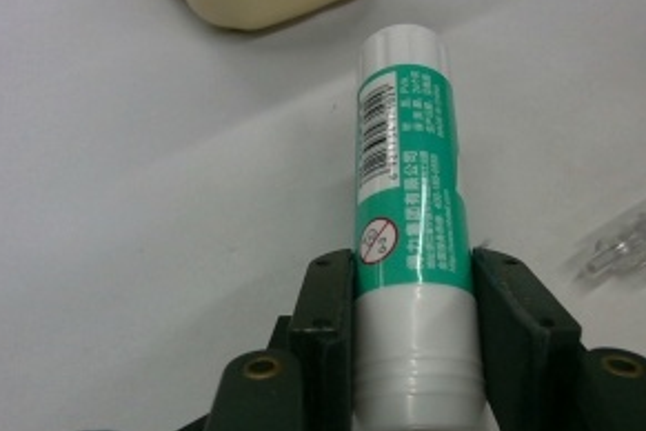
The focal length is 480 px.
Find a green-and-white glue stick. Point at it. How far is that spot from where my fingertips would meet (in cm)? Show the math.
Where the fingertips would meet: at (413, 287), depth ≈ 11.4 cm
Green-and-white glue stick: at (411, 212), depth ≈ 8.6 cm
Ahead = object depth - fingertip depth = 8.6 - 11.4 = -2.8 cm
Right of the fingertips ≈ -0.3 cm
Down from the fingertips ≈ -1.5 cm
Distance = √(ahead² + right² + down²) = √((-2.8)² + (-0.3)² + (-1.5)²) = 3.2 cm
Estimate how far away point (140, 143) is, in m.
0.159
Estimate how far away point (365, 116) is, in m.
0.101
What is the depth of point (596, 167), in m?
0.169
